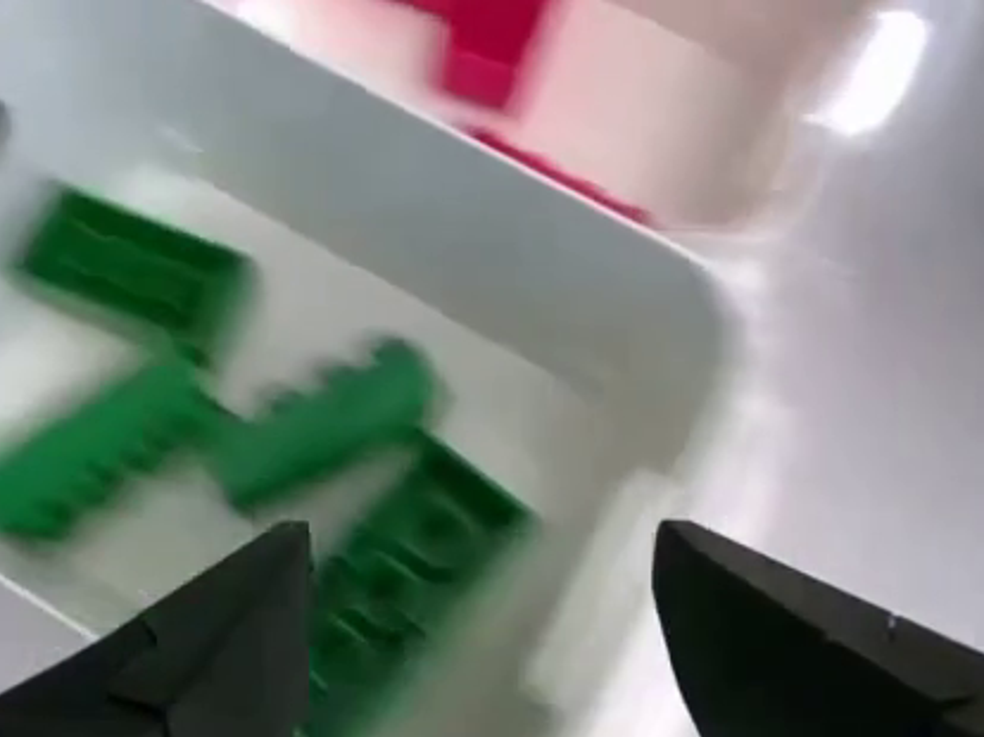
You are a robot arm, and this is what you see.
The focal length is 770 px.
How far across, left or right, is the small green studded plastic brick at pixel x=53, y=476 from the jaws? (Unit: mm)
Answer: Left: 100 millimetres
Q: fingertip offset to the green block at pixel x=110, y=260 in gripper frame? (Unit: mm)
Answer: Left: 95 millimetres, then up: 24 millimetres, then forward: 128 millimetres
How far to go forward till I'm level with the small green studded plastic brick at pixel x=53, y=476? (Unit: mm)
Answer: 84 millimetres
